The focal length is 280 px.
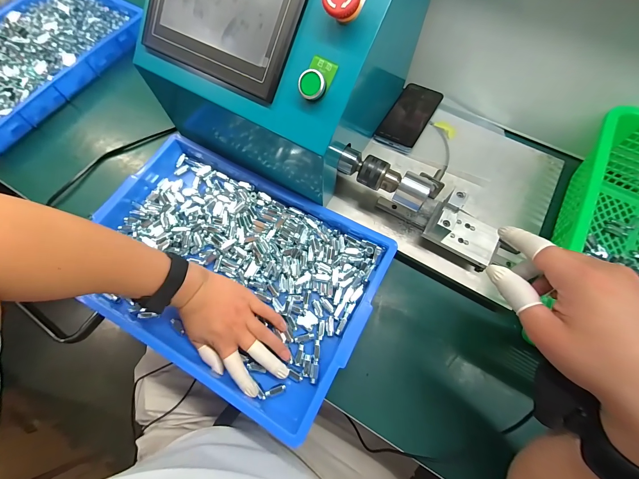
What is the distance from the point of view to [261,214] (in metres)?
0.455

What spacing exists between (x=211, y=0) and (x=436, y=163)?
387 mm

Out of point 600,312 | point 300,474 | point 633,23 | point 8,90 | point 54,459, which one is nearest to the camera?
point 600,312

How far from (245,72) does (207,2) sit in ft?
0.296

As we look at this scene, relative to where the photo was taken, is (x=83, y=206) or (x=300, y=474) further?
(x=83, y=206)

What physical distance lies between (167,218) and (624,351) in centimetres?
52.5

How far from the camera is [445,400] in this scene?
1.278 feet

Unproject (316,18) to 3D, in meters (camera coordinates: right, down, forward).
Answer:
(-0.003, -0.234, 0.298)

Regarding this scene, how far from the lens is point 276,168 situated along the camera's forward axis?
48.7 cm

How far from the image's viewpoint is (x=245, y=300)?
38.6 cm

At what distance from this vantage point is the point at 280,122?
13.11 inches

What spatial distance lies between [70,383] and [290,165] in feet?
4.130

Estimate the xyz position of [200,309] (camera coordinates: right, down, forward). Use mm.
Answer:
(-153, 90, 363)

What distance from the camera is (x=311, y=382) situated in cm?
37.6

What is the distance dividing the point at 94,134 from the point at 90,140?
1.5 centimetres

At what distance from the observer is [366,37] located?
11.27 inches

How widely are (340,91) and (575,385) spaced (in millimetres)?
329

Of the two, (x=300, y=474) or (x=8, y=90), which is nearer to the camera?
(x=300, y=474)

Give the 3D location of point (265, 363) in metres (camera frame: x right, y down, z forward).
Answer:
(-0.070, 0.160, 0.363)

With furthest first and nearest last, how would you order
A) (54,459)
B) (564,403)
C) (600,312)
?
(54,459)
(564,403)
(600,312)

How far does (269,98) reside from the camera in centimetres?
32.6

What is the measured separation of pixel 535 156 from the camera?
0.481 metres

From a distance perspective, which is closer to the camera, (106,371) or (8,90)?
(8,90)
